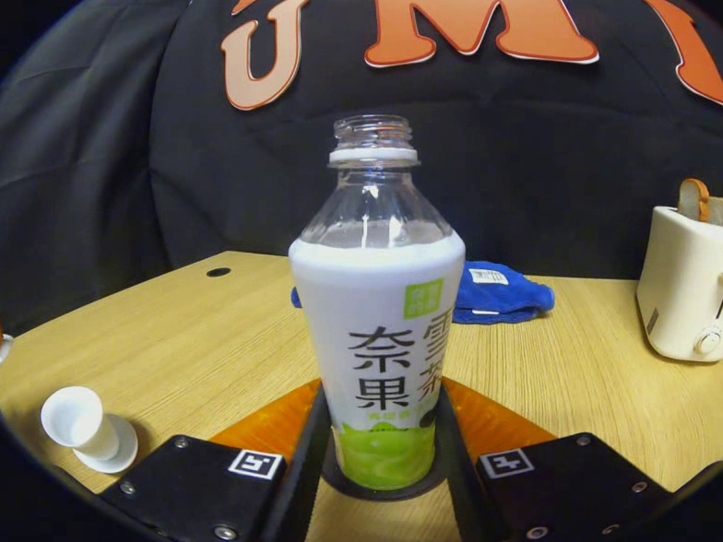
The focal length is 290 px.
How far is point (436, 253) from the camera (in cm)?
7.9
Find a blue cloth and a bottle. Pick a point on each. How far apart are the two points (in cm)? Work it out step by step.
Blue cloth: at (498, 292), depth ≈ 31.3 cm
Bottle: at (374, 253), depth ≈ 7.6 cm
Difference in the image plane ≈ 14.6 cm
Depth difference = 31.3 - 7.6 = 23.7 cm
Straight-line distance = sqrt(difference in the image plane^2 + depth difference^2) = sqrt(14.6^2 + 23.7^2) = 27.8 cm
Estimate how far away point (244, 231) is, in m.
0.582
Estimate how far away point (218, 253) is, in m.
0.641
